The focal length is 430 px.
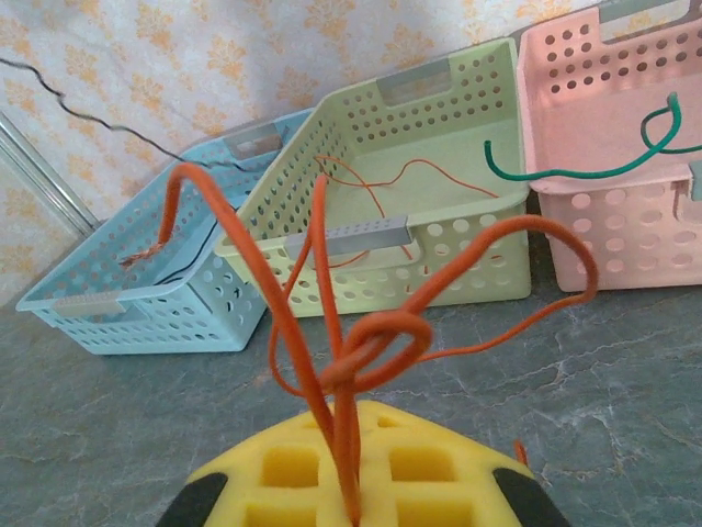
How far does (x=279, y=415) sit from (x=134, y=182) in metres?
0.571

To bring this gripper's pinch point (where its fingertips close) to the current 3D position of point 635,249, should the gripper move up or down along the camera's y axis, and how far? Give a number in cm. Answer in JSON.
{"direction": "up", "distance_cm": 4.0}

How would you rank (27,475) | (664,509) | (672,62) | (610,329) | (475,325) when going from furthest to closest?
(672,62) > (27,475) > (475,325) > (610,329) > (664,509)

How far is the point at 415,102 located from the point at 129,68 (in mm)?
383

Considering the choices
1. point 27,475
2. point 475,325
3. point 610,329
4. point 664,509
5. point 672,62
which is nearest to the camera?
point 664,509

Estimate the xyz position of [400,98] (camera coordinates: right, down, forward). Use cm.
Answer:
(5.0, -17.9, 47.4)

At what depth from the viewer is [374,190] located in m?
0.448

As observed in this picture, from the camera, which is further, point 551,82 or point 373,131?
point 373,131

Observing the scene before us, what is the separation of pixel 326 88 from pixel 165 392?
1.235ft

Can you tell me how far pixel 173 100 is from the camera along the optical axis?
576mm

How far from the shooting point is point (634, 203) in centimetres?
19.9

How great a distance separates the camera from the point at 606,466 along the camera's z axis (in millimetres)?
185

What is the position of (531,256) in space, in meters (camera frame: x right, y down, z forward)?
(0.122, -0.003, 0.297)

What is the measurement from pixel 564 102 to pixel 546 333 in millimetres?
287

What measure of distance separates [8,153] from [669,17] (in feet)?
2.878

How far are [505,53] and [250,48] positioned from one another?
0.289 m

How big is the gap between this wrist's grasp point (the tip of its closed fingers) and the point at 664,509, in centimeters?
15.4

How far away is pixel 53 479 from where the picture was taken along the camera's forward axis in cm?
31.2

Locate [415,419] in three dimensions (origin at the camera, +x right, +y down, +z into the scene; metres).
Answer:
(0.011, 0.030, 0.081)

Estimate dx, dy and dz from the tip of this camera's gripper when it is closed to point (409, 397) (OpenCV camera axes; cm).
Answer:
(3.1, 4.5, 15.6)

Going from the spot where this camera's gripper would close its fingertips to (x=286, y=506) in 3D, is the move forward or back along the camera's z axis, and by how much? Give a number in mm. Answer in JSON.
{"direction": "back", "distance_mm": 35}

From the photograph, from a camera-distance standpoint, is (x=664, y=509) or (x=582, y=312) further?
(x=582, y=312)

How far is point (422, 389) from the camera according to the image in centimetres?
25.1

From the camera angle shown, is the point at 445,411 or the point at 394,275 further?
the point at 394,275

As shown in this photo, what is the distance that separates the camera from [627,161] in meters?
0.326

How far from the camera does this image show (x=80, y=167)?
70.4cm

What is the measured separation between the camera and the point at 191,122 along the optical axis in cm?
59.4
